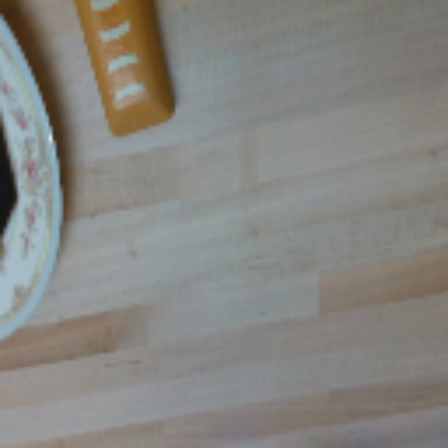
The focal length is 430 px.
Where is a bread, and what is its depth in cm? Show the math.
Position in the image: (127, 68)
Opposite edges: (97, 68), (161, 51)
Size in pixels = √((161 - 97)² + (68 - 51)²) = 66 px
Physical size ≈ 4.7 cm
Distance from the camera = focal length · physical size / size in pixels = 430 · 4.7 / 66 = 30.6 cm
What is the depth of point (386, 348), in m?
0.42
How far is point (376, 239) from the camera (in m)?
0.38
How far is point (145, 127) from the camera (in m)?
0.34
